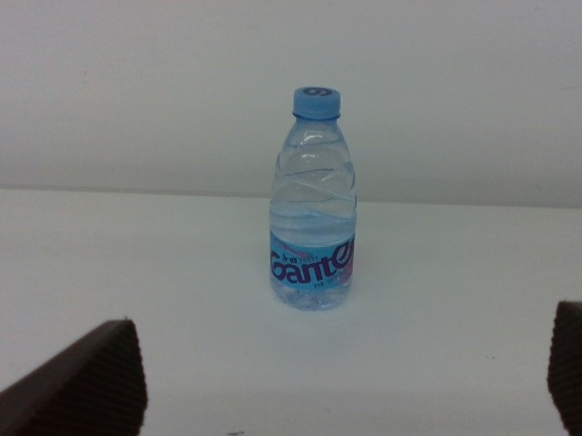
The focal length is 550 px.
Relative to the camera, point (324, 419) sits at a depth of 342 mm.
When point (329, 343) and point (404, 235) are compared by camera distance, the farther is point (404, 235).
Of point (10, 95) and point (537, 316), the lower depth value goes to point (537, 316).
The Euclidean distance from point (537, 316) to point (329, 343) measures 180 mm.
